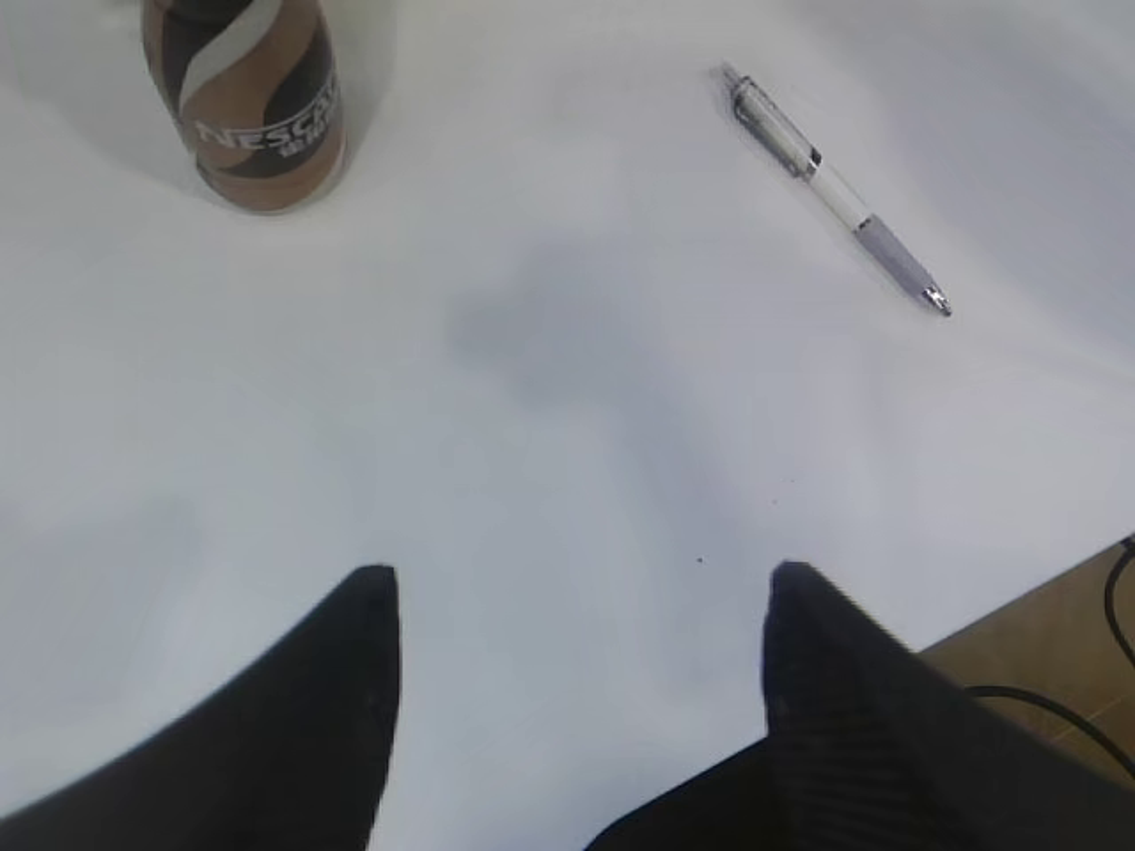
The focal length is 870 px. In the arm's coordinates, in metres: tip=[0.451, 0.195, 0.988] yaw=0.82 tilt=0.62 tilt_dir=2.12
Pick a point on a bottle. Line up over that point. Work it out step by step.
Bottle: at (242, 70)
Spot straight below the gripper: (469, 608)
Gap right in the image: about -0.077 m
Gap up in the image: about 0.155 m
Image right, in the arm's axes = (cos(yaw), sin(yaw)) = (cos(0.82), sin(0.82)) = (0.682, 0.731)
Image up, in the arm's axes = (-sin(yaw), cos(yaw)) = (-0.731, 0.682)
Move = gap right * image right + gap up * image up = -0.077 * (0.682, 0.731) + 0.155 * (-0.731, 0.682) = (-0.166, 0.049) m
New position = tip + move = (0.451, 0.195) + (-0.166, 0.049) = (0.285, 0.244) m
Distance to move = sqrt((-0.166)^2 + 0.049^2) = 0.173 m
Lined up before moving (within 0.02 m)? 0.173 >= 0.02, so no
